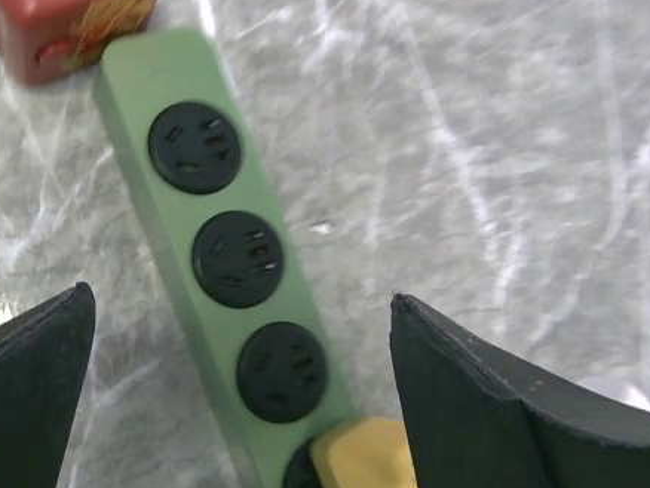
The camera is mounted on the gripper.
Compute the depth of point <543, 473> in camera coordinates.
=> Its depth is about 0.072 m.
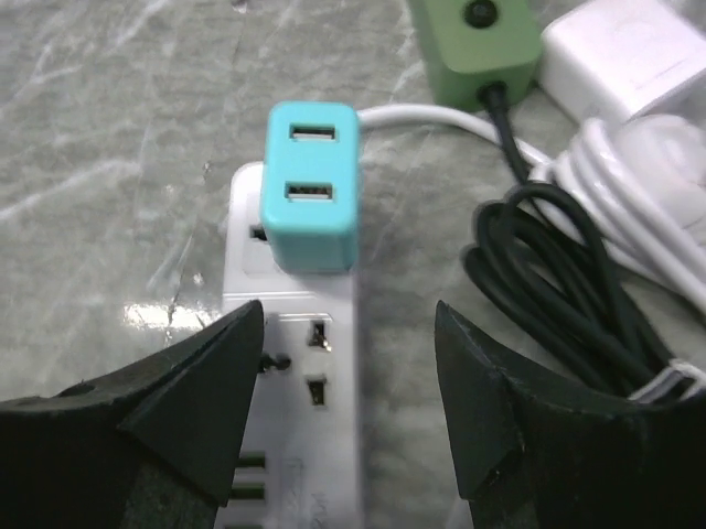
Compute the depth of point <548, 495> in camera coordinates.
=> Its depth is about 0.062 m.
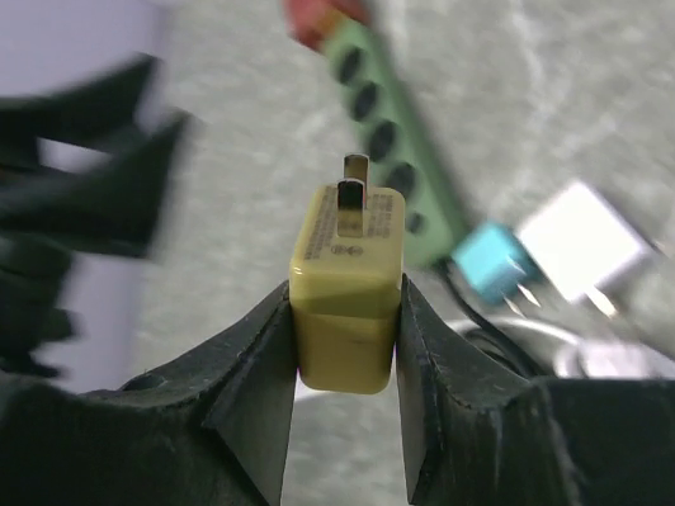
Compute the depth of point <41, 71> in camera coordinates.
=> Its depth is about 0.712 m.
